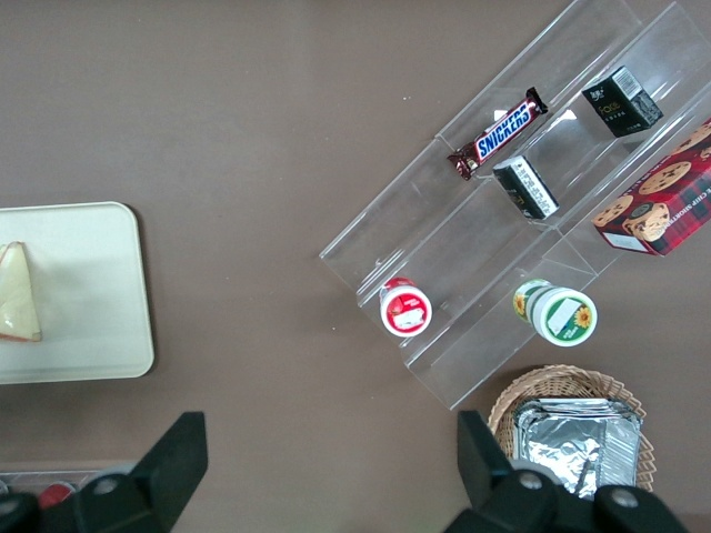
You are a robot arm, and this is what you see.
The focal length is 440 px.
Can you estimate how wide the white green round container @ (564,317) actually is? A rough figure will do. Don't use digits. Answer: forty-seven millimetres
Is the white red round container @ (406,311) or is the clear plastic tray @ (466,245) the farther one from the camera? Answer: the clear plastic tray
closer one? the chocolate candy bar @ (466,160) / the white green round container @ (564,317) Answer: the white green round container
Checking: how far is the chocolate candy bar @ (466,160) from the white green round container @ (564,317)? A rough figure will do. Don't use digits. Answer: two hundred eighteen millimetres
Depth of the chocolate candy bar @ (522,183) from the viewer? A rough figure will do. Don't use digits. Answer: four hundred twenty-seven millimetres
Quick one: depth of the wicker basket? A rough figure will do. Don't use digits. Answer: six hundred thirty-four millimetres
